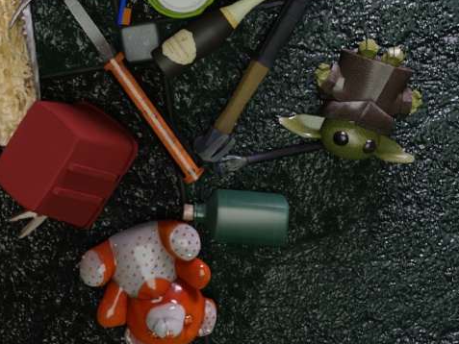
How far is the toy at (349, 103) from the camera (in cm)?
110.4
